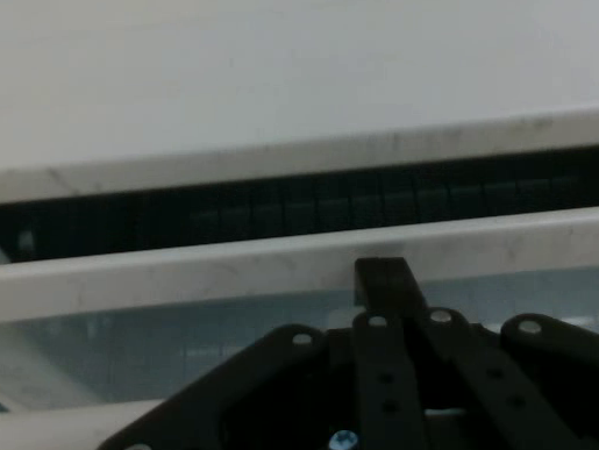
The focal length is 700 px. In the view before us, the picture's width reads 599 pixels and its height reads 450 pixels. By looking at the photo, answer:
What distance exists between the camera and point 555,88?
0.660ft

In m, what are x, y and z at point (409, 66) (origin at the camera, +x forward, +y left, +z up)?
(0.206, -0.032, 0.046)

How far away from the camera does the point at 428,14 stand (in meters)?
0.216

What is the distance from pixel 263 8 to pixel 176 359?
0.978 feet

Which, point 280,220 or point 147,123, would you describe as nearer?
point 147,123

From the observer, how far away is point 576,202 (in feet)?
1.665

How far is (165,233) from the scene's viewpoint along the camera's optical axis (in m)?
0.516

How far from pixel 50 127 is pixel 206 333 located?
29.0 centimetres

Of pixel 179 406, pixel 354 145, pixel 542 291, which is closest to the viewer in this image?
pixel 179 406

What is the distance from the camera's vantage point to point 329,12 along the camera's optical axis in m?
0.219

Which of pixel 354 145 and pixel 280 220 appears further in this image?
pixel 280 220

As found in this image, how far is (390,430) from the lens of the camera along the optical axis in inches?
4.22

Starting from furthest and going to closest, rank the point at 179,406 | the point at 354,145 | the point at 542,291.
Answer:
the point at 542,291
the point at 354,145
the point at 179,406

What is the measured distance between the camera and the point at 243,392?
12.5 cm

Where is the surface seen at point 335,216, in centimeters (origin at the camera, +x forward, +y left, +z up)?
(51.6, -2.6, 0.6)

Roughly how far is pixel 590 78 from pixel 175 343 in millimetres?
337

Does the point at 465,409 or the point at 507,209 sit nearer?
the point at 465,409

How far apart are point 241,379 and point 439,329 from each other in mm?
43

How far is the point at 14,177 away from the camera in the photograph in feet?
0.660

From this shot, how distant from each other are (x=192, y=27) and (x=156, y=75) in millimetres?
22

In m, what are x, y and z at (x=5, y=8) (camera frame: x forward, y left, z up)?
(0.230, 0.097, 0.072)

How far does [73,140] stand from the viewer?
201 mm
